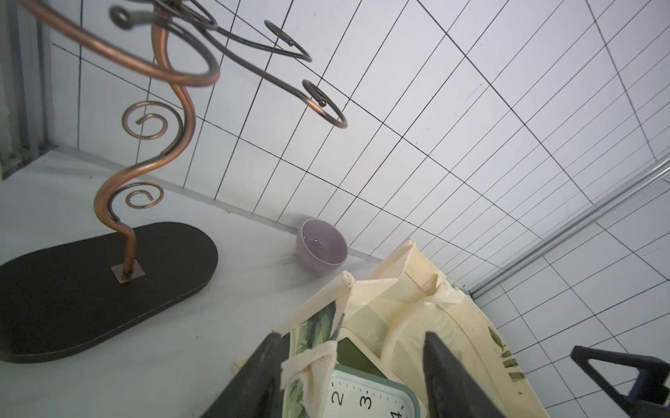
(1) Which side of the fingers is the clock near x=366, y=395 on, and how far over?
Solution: 19 millimeters to the right
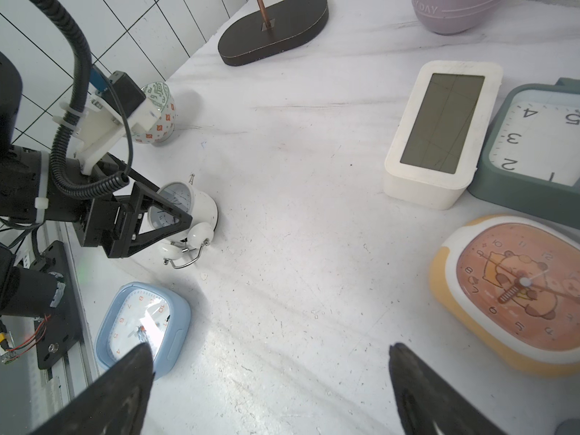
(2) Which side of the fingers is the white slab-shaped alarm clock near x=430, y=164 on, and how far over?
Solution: 147 millimeters to the right
